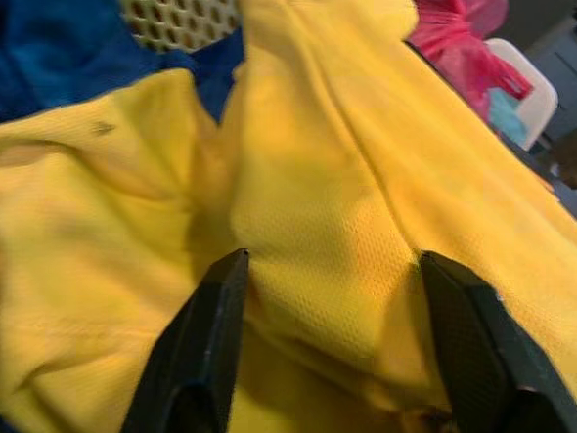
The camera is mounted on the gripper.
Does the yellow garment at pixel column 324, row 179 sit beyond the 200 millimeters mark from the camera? no
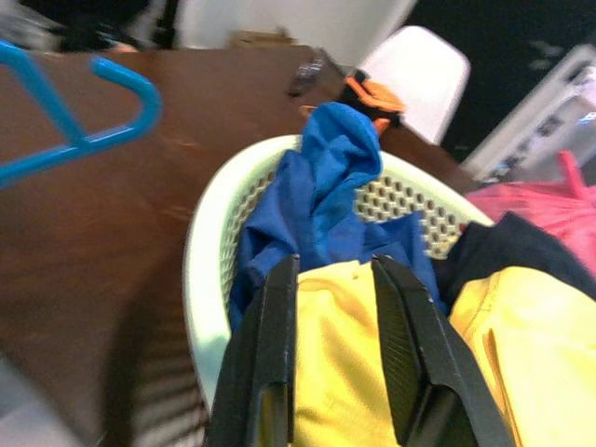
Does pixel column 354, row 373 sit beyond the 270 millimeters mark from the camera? no
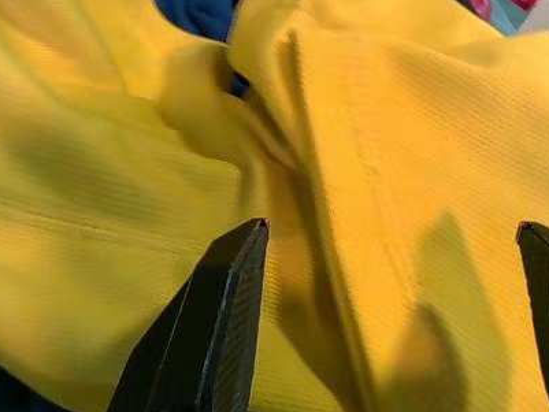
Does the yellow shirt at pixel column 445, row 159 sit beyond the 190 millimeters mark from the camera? no
